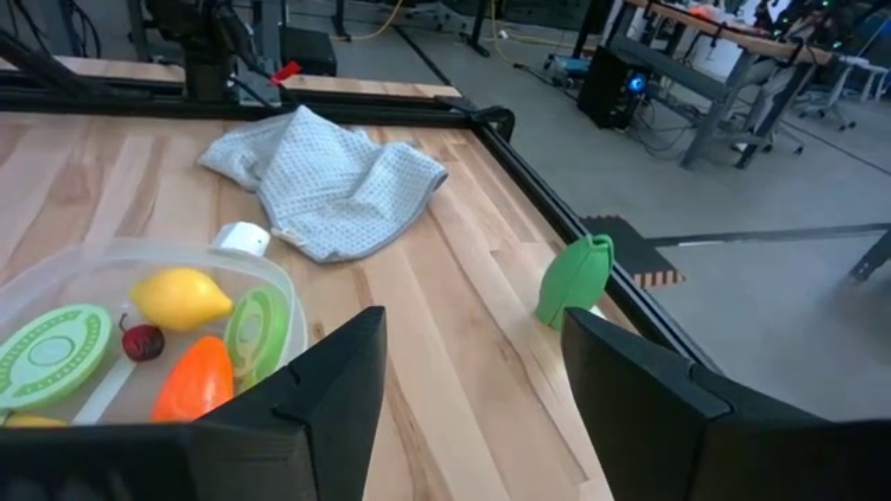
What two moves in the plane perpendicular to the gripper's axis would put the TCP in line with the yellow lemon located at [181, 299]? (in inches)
7.2 to the left; 3.1 down
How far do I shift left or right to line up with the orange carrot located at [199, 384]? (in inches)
5.7 to the left
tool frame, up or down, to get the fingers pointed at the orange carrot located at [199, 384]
down
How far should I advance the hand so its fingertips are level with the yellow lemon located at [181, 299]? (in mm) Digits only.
169
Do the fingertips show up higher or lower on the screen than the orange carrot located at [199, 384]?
higher
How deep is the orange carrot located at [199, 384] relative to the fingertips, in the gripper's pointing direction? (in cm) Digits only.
10.8
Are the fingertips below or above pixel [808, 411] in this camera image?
above
